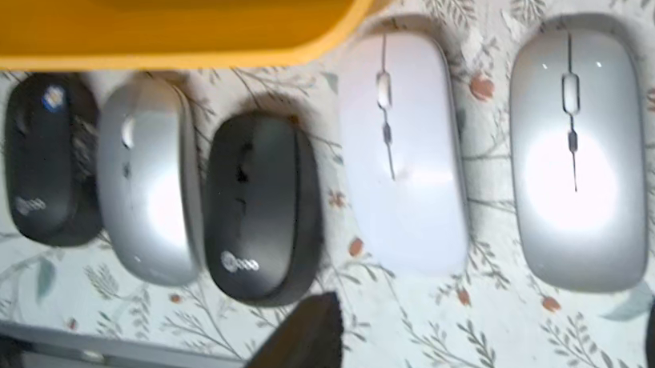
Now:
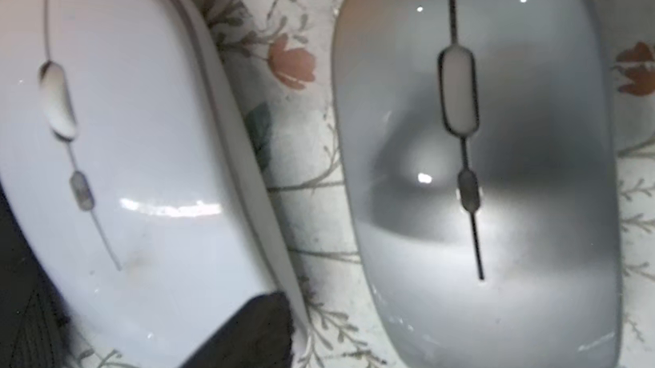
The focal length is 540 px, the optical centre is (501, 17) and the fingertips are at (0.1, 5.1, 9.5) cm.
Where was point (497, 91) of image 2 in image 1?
[589, 103]
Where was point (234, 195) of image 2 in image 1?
[452, 152]
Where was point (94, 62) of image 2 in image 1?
[401, 74]
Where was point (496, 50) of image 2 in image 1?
[589, 79]
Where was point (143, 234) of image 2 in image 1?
[409, 162]
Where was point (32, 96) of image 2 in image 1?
[370, 87]
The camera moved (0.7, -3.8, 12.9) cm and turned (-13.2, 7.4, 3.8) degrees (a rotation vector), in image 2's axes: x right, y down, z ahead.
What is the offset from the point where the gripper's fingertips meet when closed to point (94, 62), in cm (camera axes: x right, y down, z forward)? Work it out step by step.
In image 1: (401, 74)
Lens distortion: small
Corrected for the turn = (401, 74) rotated by (13.2, -7.4, -3.8) degrees = (326, -42)
Disparity in x = 326 − 94 = 232 px
Pixels from centre = 326 − 501 = -175 px
Depth = (focal length × move right − pixels from centre × move ahead) / disparity = (540 × 0.7 − (-175) × 12.9) / 232 = (378 − (-2257.5)) / 232 = 2635.5 / 232 = 11.4 cm
Right of the camera = (x − centre x) × depth / focal length = (94 − 501) × 11.4 / 540 = -8.6 cm
Down from the camera = (y − centre y) × depth / focal length = (62 − 17) × 11.4 / 540 = 0.9 cm
Offset = (right, down, depth) − fingertips = (-8.6, 0.9, 11.4) − (0.1, 5.1, 9.5) = (-8.7, -4.2, 1.9) cm
Would the fingertips close on that exact spot? no
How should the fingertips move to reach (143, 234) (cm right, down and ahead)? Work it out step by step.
In image 1: (409, 162)
Lens distortion: small
Corrected for the turn = (409, 162) rotated by (13.2, -7.4, -3.8) degrees = (345, 44)
Disparity in x = 345 − 143 = 202 px
Pixels from centre = 345 − 501 = -156 px
Depth = (focal length × move right − pixels from centre × move ahead) / disparity = (540 × 0.7 − (-156) × 12.9) / 202 = (378 − (-2012.4)) / 202 = 2390.4 / 202 = 11.8 cm
Right of the camera ≈ -7.8 cm
Down from the camera ≈ 4.4 cm
Offset = (right, down, depth) − fingertips = (-7.8, 4.4, 11.8) − (0.1, 5.1, 9.5) = (-7.9, -0.7, 2.3) cm
Would the fingertips close on that exact spot? no
